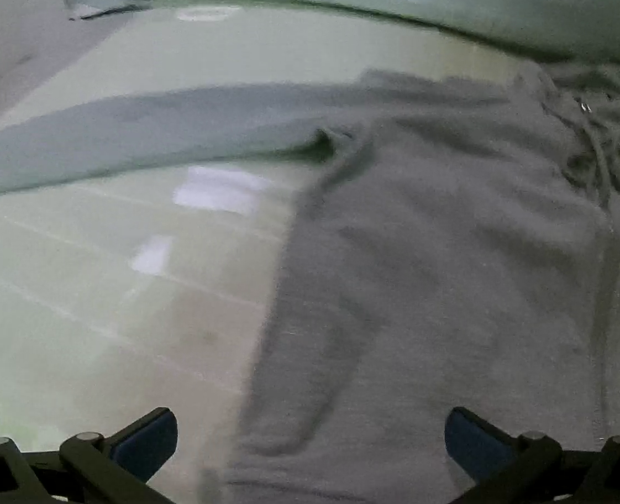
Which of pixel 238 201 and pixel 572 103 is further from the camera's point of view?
pixel 572 103

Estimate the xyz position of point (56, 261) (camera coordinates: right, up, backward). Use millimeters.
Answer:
(-171, 0, -242)

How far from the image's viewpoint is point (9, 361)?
192 millimetres

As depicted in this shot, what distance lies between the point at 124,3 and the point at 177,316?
643mm

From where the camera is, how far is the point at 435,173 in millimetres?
267

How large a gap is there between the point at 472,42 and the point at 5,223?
550 mm

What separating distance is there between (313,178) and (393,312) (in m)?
0.123

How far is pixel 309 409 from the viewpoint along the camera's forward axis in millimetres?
171

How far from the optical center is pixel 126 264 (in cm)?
23.6

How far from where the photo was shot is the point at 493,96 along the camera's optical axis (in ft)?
1.081

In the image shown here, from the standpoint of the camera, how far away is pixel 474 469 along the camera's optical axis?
0.104 metres

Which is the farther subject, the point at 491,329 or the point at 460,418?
the point at 491,329

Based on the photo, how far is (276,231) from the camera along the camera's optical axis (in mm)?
250

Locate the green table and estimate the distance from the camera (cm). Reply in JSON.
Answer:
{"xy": [53, 277], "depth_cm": 23.2}

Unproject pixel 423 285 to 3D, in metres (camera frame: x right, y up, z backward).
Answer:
(0.059, -0.017, -0.209)

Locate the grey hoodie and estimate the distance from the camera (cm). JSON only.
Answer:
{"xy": [451, 266], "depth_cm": 21.8}

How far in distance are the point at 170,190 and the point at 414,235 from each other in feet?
0.554

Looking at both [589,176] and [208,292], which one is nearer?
[208,292]

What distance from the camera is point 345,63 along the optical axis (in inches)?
15.87
